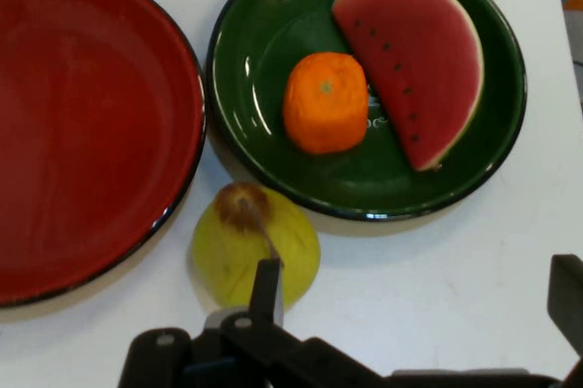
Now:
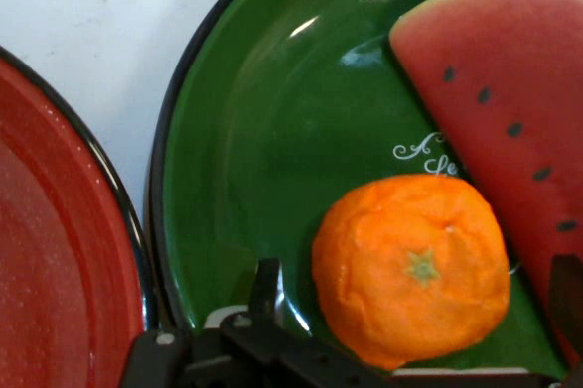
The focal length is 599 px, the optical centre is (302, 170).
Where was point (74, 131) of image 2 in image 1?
[175, 28]
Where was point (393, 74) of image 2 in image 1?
[333, 26]
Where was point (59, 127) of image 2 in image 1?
[168, 26]
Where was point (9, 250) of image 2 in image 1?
[136, 89]
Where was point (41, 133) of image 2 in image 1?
[159, 30]
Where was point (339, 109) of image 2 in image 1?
[303, 40]
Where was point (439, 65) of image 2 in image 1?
[354, 19]
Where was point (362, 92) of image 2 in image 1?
[316, 33]
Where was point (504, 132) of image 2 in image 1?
[380, 49]
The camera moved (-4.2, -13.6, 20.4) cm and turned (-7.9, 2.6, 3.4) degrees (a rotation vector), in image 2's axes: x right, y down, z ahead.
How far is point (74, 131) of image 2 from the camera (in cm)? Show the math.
Match in image 1: (175, 28)
Lens distortion: small
Without the rotation = (175, 28) rotated by (7.9, -2.6, -3.4) degrees = (129, -56)
Parallax in y = -56 - 131 = -187 px
Pixels from centre = -56 - 170 = -226 px
Depth = (focal length * move down - pixels from centre * move ahead) / parallax = (599 * (-13.6) - (-226) * 20.4) / (-187) = (-8146.4 - (-4610.4)) / (-187) = -3536 / (-187) = 18.9 cm
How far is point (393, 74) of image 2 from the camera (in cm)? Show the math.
Match in image 1: (333, 26)
Lens distortion: small
Without the rotation = (333, 26) rotated by (7.9, -2.6, -3.4) degrees = (295, -66)
Parallax in y = -66 - 74 = -140 px
Pixels from centre = -66 - 170 = -236 px
Depth = (focal length * move down - pixels from centre * move ahead) / parallax = (599 * (-13.6) - (-236) * 20.4) / (-140) = (-8146.4 - (-4814.4)) / (-140) = -3332 / (-140) = 23.8 cm
